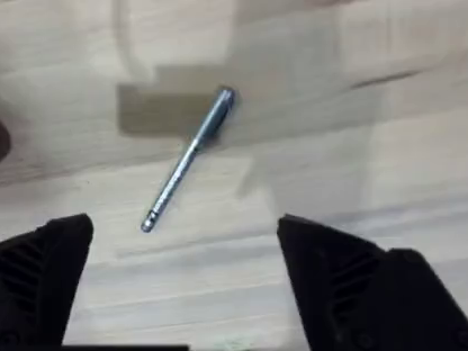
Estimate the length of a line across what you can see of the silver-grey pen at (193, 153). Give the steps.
Real span ≈ 14.1 cm
Edges: (147, 232), (232, 89)
Span in pixels = √((232 − 147)² + (232 − 89)²) = 166 px
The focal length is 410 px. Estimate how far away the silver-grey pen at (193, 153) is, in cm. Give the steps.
Distance from the camera = focal length × real span ÷ span in pixels = 410 × 14.1 ÷ 166 = 34.8 cm
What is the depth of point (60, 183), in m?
0.35
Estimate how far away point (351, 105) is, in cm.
30.9
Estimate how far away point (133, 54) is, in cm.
29.8
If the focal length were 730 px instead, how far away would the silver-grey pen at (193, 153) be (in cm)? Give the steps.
Distance from the camera = focal length × real span ÷ span in pixels = 730 × 14.1 ÷ 166 = 62.0 cm
